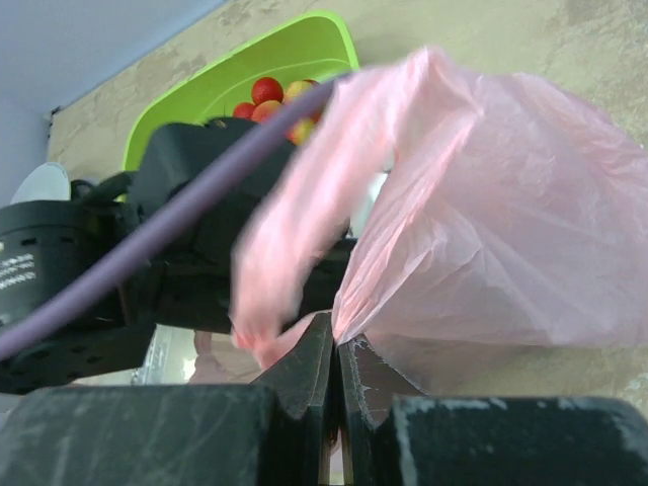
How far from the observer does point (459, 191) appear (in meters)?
0.134

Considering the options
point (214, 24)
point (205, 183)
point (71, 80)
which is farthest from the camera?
point (71, 80)

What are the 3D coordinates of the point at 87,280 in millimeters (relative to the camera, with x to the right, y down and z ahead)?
(-83, 13, 157)

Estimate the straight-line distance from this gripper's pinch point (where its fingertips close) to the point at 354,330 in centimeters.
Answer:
3.1

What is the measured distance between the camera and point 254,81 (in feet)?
1.874

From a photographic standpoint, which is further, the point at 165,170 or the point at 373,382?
the point at 165,170

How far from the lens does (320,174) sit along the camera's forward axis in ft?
0.438

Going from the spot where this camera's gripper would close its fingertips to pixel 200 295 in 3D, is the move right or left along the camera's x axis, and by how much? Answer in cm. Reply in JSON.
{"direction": "left", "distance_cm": 6.4}

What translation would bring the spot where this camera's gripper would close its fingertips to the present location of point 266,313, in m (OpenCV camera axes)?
(-0.024, -0.003, 0.008)

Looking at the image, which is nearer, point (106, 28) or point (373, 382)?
point (373, 382)

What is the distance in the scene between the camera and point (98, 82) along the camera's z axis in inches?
36.30

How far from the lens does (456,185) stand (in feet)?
0.442

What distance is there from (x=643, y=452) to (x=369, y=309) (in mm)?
94

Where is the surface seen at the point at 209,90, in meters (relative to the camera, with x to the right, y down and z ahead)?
(-0.151, -0.200, 0.586)

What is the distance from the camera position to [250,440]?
3.1 centimetres

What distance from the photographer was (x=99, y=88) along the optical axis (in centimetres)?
87.6

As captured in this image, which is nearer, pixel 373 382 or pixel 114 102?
pixel 373 382

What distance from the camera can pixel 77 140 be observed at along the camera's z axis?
0.867 metres

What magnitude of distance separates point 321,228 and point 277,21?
1.962 ft

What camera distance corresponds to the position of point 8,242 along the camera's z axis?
0.618 feet

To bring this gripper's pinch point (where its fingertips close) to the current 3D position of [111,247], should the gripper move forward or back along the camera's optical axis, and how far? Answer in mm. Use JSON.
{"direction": "forward", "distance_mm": 65}

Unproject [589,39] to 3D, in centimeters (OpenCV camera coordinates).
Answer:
(24.5, -18.7, 39.3)

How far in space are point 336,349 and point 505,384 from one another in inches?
11.90

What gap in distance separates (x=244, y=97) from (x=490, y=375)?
454mm

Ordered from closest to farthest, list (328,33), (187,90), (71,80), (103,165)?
(328,33), (187,90), (103,165), (71,80)

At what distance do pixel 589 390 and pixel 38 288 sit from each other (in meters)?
0.360

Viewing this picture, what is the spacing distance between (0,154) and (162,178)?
953 millimetres
